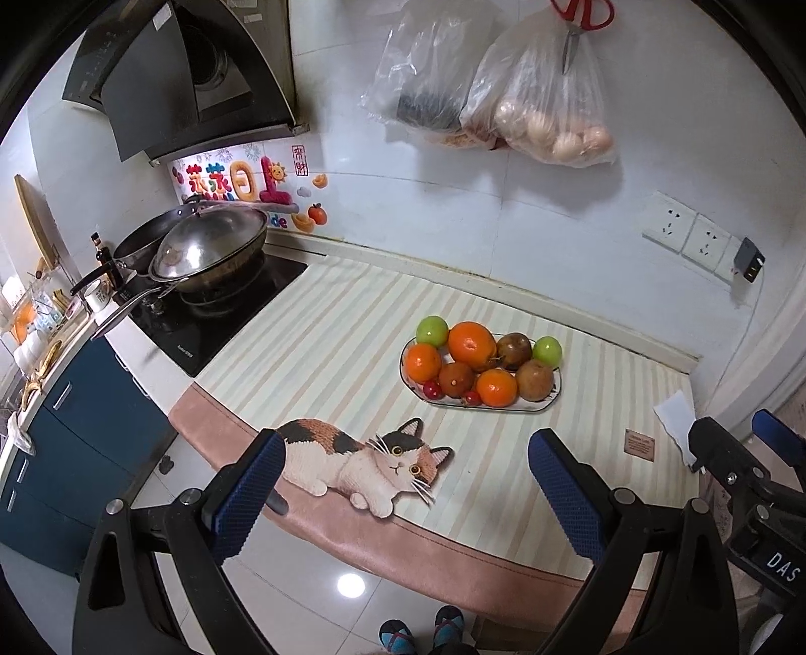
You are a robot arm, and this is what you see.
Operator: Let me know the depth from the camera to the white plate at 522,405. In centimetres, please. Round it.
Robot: About 46 centimetres from the camera.
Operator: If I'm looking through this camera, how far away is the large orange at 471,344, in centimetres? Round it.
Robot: About 47 centimetres.
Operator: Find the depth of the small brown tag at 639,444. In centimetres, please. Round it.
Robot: Estimated at 41 centimetres.
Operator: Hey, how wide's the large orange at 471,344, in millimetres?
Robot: That'd be about 82 millimetres.
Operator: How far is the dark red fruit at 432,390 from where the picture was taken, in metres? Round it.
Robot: It's about 0.46 metres away.
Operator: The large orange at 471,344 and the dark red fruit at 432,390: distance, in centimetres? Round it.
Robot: The distance is about 9 centimetres.
